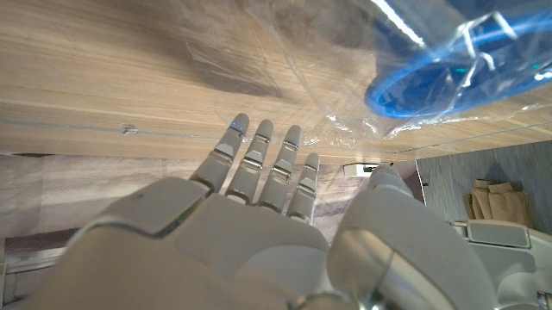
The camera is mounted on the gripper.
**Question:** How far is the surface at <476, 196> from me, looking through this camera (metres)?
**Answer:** 1.380 metres, roughly.

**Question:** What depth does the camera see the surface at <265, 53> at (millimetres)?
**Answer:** Looks like 137 millimetres.

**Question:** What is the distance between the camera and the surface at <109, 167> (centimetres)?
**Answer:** I'd say 49.3 centimetres.

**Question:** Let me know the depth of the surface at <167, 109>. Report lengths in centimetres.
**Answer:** It's roughly 22.6 centimetres from the lens.

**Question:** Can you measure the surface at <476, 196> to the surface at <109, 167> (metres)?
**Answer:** Somewhere around 2.071 metres.

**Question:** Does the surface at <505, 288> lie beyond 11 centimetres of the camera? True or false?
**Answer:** true

